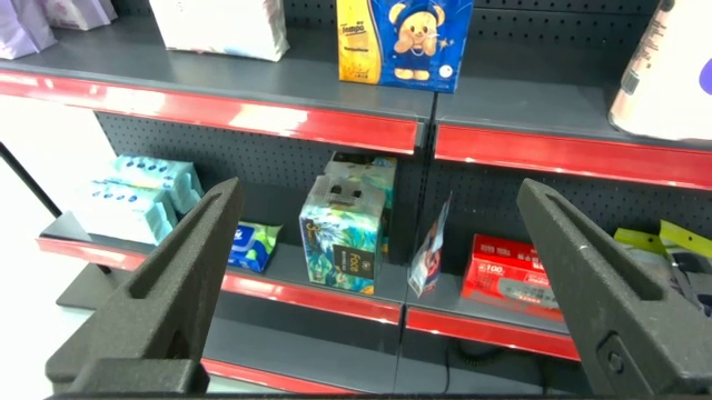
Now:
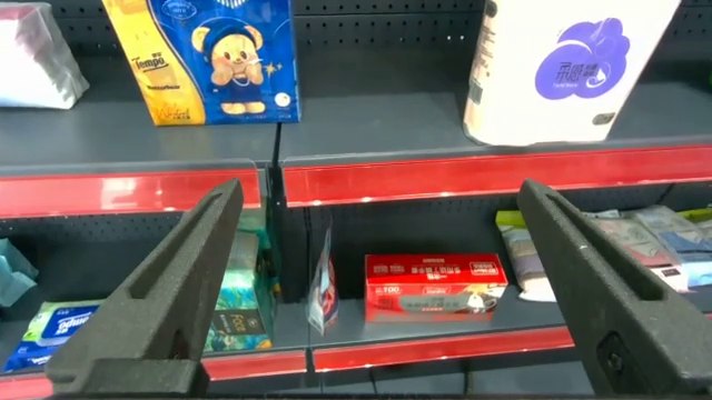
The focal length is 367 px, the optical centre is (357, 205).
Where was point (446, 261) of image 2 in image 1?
hidden
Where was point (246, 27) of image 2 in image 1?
[434, 6]
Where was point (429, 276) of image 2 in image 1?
[535, 265]
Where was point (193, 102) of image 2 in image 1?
[374, 64]
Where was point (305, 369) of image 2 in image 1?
[397, 322]
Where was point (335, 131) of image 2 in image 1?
[485, 104]
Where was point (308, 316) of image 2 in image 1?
[409, 277]
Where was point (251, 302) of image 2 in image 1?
[371, 245]
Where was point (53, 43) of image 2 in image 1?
[279, 12]
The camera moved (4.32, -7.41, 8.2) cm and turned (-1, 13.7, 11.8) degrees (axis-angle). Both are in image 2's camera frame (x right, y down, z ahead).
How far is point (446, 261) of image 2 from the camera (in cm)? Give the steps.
Same point in image 1: hidden, so can't triangulate
Depth by eye ≈ 63.2 cm
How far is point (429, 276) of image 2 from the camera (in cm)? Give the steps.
Same point in image 1: (535, 265)
Lens distortion: small
Without the rotation = (535, 265) rotated by (1, -13.7, -11.8) degrees = (443, 228)
Disparity in y = 228 - 276 = -48 px
Pixels from centre = 228 - 205 = 23 px
Depth = (focal length × move down - pixels from centre × move ahead) / disparity = (367 × (-7.41) - 23 × 8.2) / (-48) = (-2719.47 - 188.6) / (-48) = -2908.07 / (-48) = 60.6 cm
